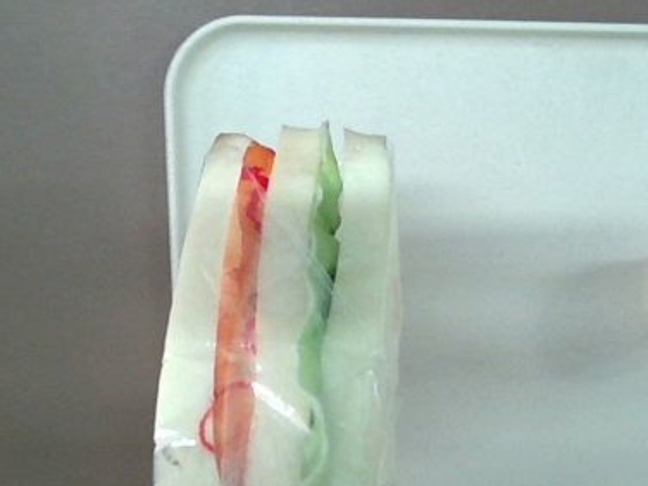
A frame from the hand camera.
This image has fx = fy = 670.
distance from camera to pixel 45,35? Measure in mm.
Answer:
296
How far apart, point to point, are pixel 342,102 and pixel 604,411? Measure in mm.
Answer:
198
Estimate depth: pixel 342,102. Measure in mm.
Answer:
300
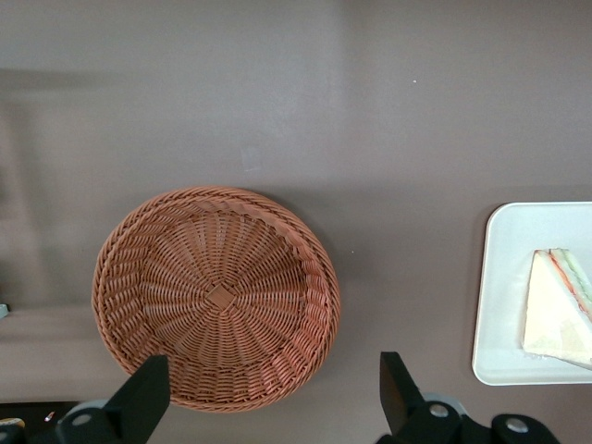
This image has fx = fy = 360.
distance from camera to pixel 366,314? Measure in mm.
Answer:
492
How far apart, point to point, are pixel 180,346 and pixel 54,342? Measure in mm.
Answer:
181
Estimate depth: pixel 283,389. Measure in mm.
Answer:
456
